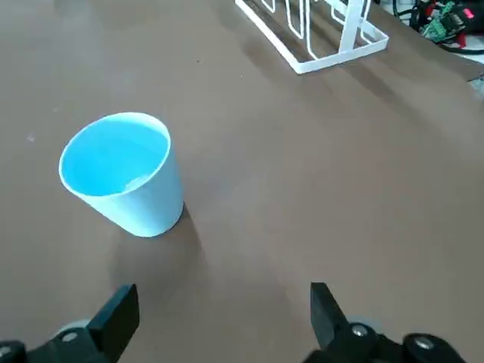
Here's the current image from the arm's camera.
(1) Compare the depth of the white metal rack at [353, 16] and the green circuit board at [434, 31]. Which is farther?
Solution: I think the green circuit board.
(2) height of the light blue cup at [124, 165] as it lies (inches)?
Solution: I'd say 3.3 inches.
